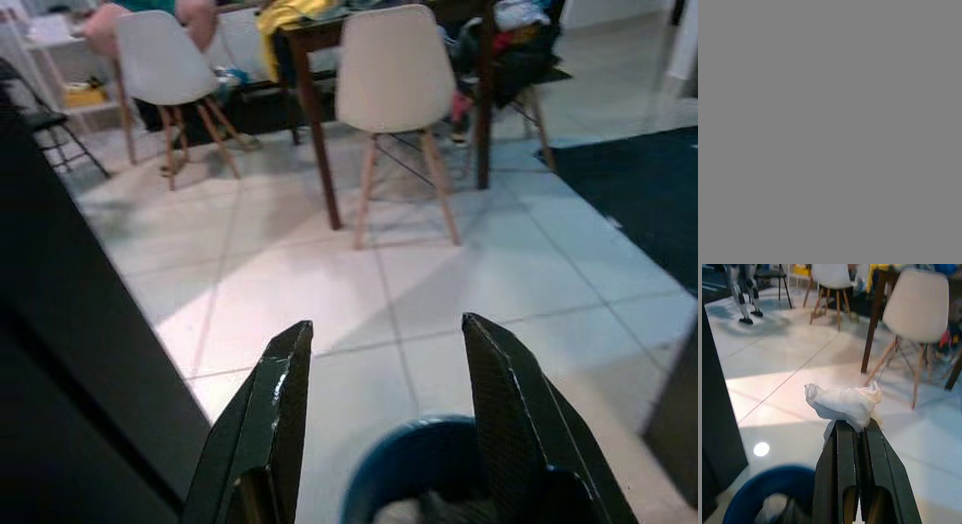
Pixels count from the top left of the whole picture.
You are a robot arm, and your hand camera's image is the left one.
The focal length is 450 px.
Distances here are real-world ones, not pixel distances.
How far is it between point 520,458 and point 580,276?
4.215 feet

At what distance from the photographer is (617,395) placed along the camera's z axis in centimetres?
92.4

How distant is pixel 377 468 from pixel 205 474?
633mm

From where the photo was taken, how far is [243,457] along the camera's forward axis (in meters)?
0.070

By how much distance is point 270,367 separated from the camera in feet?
0.292

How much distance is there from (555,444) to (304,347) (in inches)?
2.09

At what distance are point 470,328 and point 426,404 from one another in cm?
93.3

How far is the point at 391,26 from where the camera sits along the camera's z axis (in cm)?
104.8

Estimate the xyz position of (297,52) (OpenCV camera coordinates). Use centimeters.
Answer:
(-15.9, -59.1, 126.1)

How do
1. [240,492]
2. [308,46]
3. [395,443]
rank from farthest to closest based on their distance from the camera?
[308,46], [395,443], [240,492]

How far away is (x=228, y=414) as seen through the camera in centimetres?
8.1

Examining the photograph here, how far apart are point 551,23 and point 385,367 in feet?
4.079

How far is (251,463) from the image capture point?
69 millimetres

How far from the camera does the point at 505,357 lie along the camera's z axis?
86mm

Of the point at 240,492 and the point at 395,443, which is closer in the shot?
the point at 240,492

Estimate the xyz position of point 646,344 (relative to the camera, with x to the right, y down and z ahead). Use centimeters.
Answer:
(67.5, 19.4, 101.3)

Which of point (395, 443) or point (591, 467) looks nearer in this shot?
point (591, 467)

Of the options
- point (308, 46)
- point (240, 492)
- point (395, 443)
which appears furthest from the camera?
point (308, 46)

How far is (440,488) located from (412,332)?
19.25 inches

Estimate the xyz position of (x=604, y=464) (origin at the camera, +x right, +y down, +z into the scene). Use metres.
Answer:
(0.039, 0.031, 0.068)

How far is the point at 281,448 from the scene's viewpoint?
7.6 centimetres

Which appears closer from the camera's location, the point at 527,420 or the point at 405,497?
the point at 527,420

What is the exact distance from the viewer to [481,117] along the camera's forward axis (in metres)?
1.494
